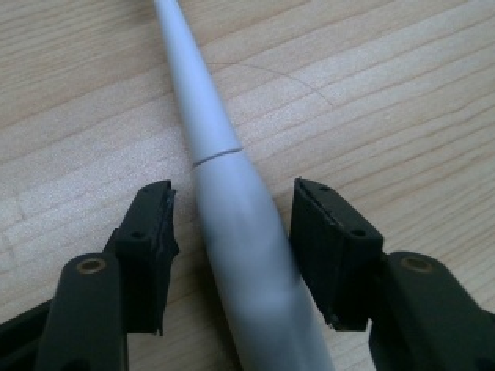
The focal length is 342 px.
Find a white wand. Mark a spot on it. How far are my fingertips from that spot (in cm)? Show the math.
Where the fingertips would meet: at (227, 211), depth ≈ 11.4 cm
White wand: at (235, 228), depth ≈ 9.2 cm
Ahead = object depth − fingertip depth = 9.2 − 11.4 = -2.2 cm
Right of the fingertips ≈ 0.0 cm
Down from the fingertips ≈ 0.3 cm
Straight-line distance = √(ahead² + right² + down²) = √((-2.2)² + 0.0² + 0.3²) = 2.2 cm
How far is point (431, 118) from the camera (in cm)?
11.9
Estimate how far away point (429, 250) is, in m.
0.115
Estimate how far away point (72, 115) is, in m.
0.112
